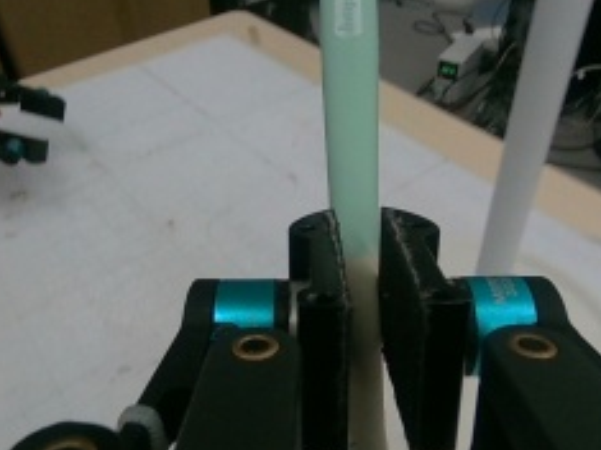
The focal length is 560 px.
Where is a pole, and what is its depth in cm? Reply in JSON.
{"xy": [543, 85], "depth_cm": 22.6}
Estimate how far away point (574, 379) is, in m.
0.062
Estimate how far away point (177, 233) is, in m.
0.464
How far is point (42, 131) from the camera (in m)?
0.588
